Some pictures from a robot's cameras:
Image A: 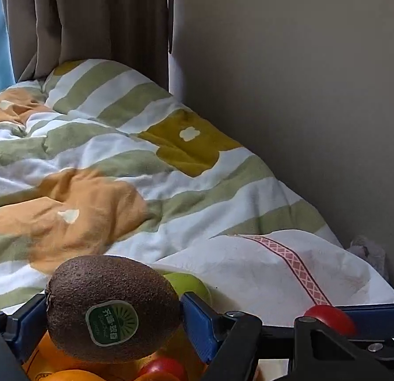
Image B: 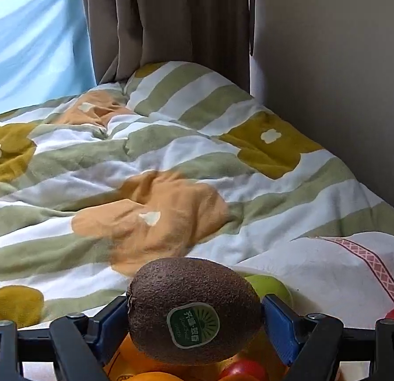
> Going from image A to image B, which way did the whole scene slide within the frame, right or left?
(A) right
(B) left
(A)
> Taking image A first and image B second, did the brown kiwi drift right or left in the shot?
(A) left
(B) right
(B)
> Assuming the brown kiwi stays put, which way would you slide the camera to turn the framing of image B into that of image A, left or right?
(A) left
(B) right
(B)
